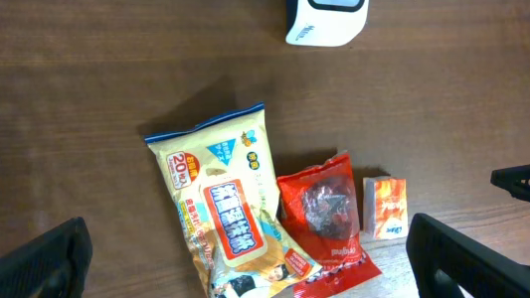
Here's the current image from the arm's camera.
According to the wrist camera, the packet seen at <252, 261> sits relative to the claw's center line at 0.21 m down.
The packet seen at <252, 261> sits 0.34 m from the camera.
